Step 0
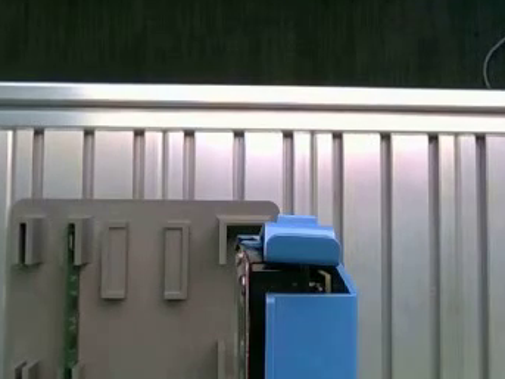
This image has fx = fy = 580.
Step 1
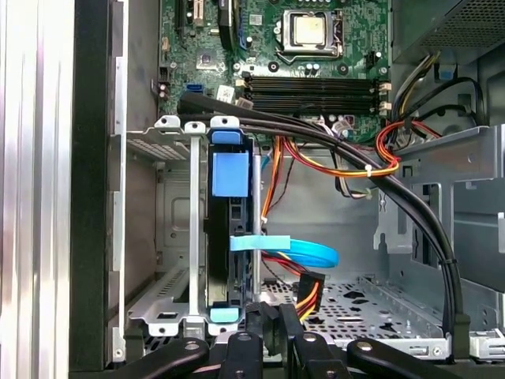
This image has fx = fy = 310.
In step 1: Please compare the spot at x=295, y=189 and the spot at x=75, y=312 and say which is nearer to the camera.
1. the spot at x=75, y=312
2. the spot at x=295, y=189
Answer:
1
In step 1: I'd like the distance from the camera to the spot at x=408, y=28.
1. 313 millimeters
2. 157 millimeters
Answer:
1
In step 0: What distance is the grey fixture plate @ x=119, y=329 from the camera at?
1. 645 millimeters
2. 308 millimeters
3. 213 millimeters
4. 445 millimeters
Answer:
4
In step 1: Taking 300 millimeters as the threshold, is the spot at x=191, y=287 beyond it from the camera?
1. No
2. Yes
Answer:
1
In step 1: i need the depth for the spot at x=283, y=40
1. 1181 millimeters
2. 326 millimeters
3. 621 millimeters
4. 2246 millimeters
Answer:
2
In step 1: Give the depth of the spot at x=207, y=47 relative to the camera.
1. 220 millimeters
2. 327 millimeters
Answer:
2
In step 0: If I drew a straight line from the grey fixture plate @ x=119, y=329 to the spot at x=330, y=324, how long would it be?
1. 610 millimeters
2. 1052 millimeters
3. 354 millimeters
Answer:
3
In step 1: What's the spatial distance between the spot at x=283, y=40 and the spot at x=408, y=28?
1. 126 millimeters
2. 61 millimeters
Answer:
1
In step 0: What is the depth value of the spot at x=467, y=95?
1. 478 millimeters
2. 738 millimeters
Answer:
1
